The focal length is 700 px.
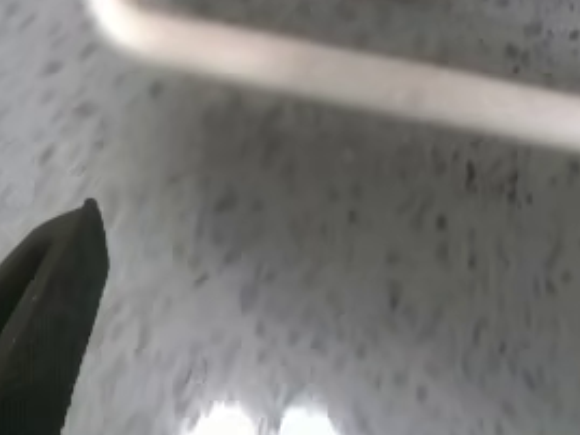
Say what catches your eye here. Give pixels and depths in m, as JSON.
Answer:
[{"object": "handle", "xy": [486, 93], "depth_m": 0.133}]

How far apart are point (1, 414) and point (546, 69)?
5.76 inches

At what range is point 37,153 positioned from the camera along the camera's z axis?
0.613 ft

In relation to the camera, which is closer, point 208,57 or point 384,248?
point 208,57

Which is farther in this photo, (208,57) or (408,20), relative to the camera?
(408,20)

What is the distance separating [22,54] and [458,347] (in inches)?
5.37

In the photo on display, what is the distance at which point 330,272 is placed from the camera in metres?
0.180

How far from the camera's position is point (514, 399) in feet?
0.576

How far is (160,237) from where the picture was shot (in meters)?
0.184

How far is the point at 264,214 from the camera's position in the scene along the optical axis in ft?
0.595

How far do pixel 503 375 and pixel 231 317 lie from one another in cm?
7.2

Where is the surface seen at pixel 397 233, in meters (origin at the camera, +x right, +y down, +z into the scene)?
(0.028, 0.004, 0.178)

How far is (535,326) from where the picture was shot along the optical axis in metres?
0.175

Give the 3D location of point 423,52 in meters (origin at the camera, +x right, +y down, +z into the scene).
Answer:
(0.033, -0.041, 0.177)

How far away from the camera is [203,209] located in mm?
183

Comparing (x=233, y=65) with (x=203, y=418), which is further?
(x=203, y=418)

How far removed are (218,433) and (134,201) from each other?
0.214 feet

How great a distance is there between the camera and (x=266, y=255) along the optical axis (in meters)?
0.181
